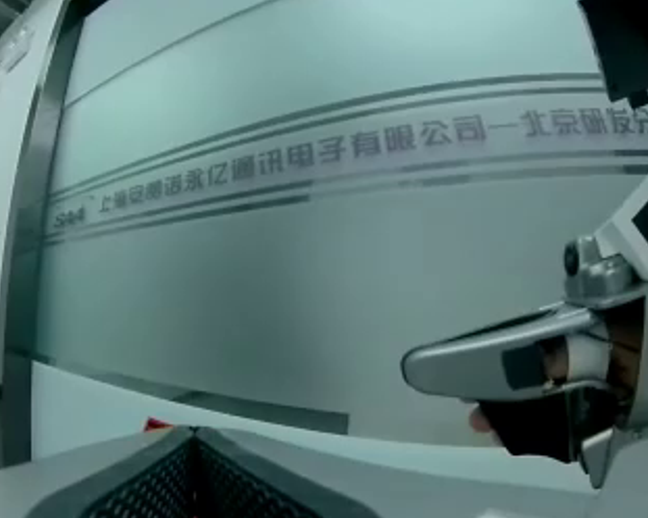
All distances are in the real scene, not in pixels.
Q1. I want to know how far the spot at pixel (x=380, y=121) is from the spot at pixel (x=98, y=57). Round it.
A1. About 109 cm.

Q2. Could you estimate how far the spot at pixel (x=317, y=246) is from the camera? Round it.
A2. About 61 cm.

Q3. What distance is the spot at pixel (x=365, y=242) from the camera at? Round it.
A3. About 60 cm.

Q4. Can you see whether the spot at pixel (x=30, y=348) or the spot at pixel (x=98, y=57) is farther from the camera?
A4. The spot at pixel (x=98, y=57).

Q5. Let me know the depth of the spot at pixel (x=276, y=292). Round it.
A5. About 61 cm.

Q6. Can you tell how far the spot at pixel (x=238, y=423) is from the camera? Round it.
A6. About 58 cm.

